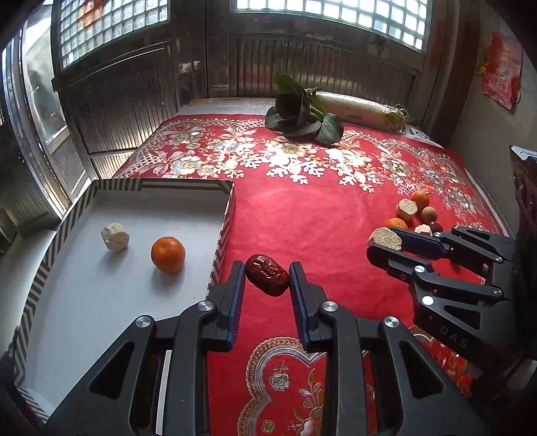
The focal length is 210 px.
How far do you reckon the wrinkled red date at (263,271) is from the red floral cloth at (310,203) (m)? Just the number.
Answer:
0.164
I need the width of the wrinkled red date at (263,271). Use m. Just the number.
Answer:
0.018
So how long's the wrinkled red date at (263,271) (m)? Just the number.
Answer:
0.027
